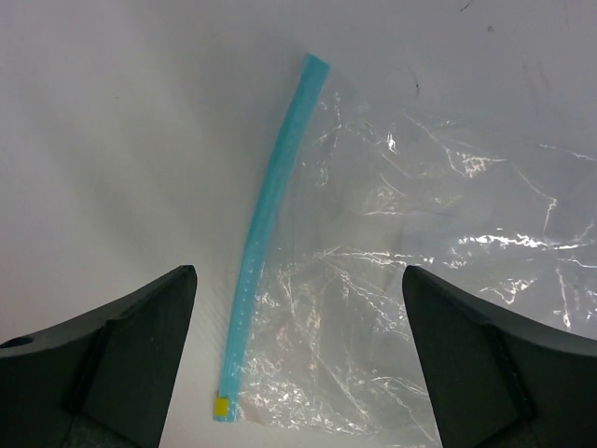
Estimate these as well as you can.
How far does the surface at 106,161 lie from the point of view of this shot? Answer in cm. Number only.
23.8
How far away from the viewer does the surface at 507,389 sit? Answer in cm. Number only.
7.5
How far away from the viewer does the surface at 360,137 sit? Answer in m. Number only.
0.244
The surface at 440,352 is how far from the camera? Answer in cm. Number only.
11.2
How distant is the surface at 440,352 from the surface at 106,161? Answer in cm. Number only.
22.7
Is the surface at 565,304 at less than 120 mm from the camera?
No
